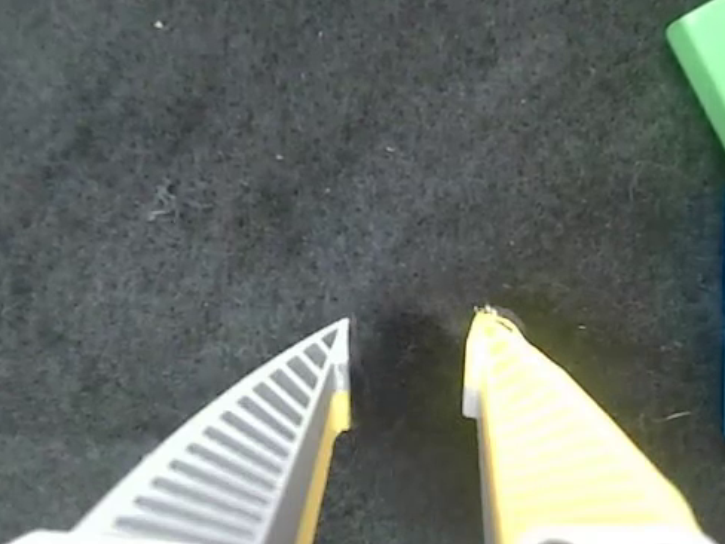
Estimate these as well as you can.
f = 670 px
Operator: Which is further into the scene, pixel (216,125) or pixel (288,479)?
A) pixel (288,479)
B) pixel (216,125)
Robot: B
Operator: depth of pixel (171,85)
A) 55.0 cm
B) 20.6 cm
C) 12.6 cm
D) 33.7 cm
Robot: C
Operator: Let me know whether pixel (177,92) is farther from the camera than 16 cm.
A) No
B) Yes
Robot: A
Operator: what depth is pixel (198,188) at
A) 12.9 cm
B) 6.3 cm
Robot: A
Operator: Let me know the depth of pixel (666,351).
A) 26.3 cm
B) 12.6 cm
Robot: B
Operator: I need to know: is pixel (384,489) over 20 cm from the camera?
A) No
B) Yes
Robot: A
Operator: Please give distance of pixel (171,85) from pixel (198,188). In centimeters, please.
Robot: 2.0 cm.
